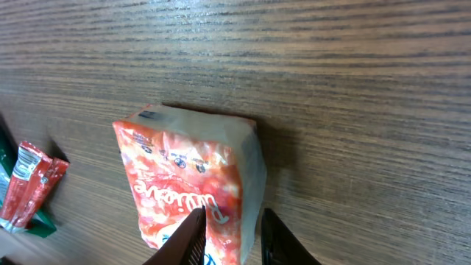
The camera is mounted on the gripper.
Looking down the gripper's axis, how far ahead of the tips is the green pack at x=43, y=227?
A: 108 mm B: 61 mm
A

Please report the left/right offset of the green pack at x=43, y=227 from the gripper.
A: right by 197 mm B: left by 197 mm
B

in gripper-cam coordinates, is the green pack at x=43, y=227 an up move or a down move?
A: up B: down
B

